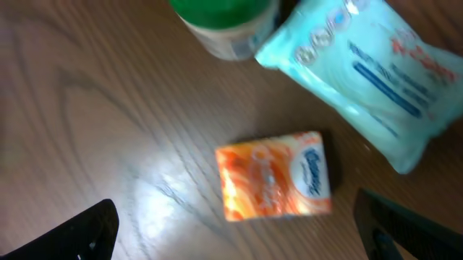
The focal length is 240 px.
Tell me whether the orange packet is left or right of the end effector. right
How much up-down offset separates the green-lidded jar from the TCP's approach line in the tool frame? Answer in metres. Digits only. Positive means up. 0.072
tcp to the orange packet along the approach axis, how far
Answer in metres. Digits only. 0.055
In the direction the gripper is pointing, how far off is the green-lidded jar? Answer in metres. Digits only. 0.059
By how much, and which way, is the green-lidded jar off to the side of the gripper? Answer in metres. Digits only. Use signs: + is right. -0.002
